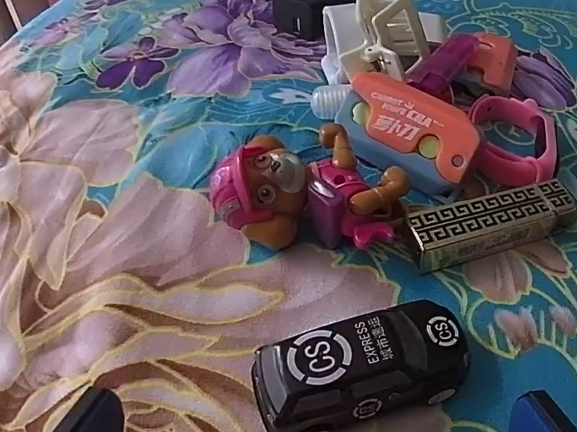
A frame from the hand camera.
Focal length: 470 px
- A robot ignoring depth compares the image sizes of the pink wristband and the black toy car. Would it overestimate or underestimate the true size of the pink wristband relative to the black toy car?
A: overestimate
B: underestimate
- B
- Should a person facing the camera turn left to look at the cream clip?
A: no
B: yes
- B
- Making a two-panel strip of the pink wristband and the cream clip arranged as they are in the photo, which panel goes on the right, the pink wristband or the cream clip?
A: the pink wristband
B: the cream clip
- A
- Is the pink wristband's pixel x-coordinate greater than half the image width?
A: no
B: yes
- B
- Cutting the print down the middle and keeping only the left piece, would you still have most of the orange toy?
A: no
B: yes
- A
